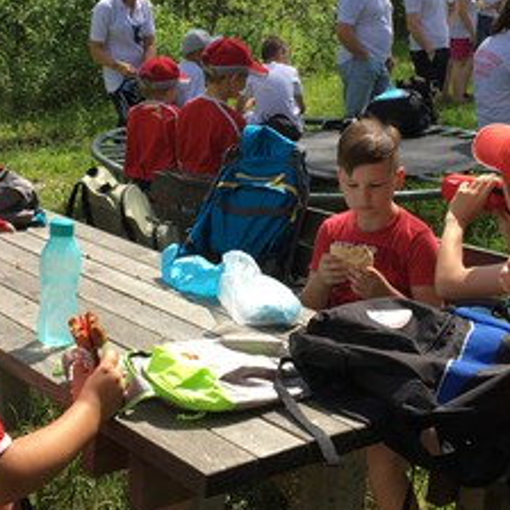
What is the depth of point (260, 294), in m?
2.91
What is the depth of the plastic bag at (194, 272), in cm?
329.1
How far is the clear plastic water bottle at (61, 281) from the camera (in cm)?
293.8
